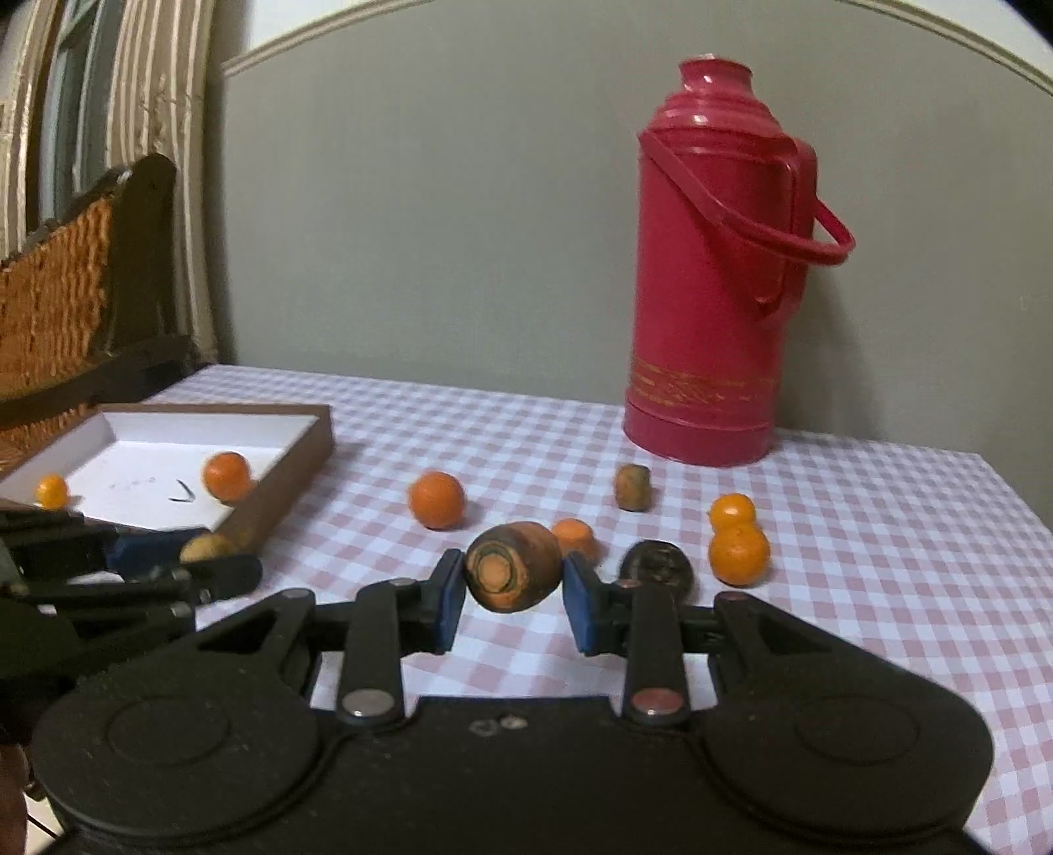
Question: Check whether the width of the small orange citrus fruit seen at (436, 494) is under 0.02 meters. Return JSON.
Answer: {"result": false}

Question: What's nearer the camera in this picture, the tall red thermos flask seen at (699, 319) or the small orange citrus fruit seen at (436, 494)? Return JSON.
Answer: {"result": "small orange citrus fruit"}

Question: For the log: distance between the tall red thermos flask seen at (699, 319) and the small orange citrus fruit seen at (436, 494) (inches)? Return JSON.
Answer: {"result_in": 10}

